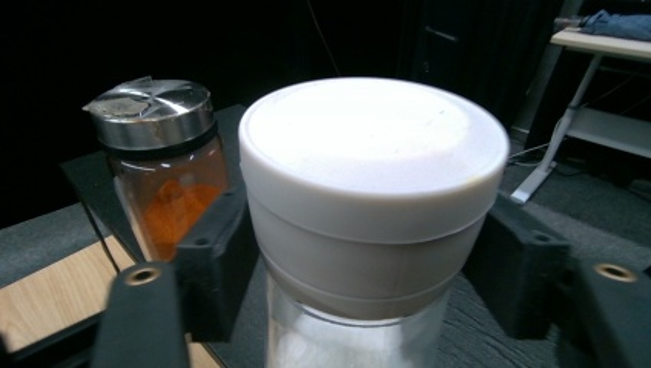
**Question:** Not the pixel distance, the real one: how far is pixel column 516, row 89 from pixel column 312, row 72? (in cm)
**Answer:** About 110.0cm.

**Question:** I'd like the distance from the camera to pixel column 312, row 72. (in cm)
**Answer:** About 135.5cm.

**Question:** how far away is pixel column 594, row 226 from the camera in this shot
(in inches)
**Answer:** About 55.9in.

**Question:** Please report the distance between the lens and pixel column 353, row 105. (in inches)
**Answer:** About 3.2in.

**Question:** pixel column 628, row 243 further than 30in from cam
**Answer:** Yep.

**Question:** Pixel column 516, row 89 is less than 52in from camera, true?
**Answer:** Nope.

